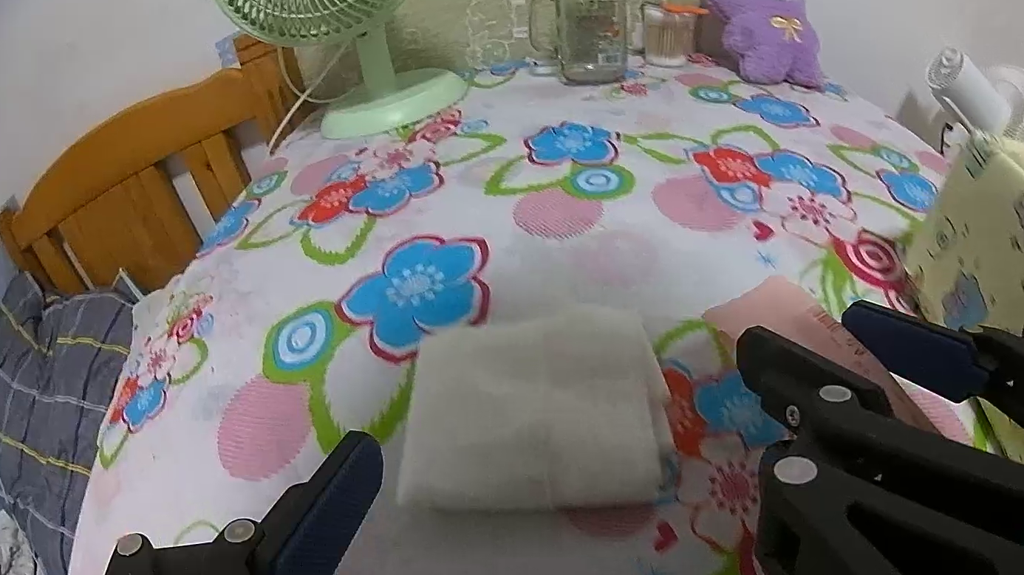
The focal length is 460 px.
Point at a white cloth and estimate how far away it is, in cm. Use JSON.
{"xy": [538, 407], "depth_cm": 14.6}
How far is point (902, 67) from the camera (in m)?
0.580
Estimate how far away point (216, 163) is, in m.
0.507
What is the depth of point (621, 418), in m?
0.144
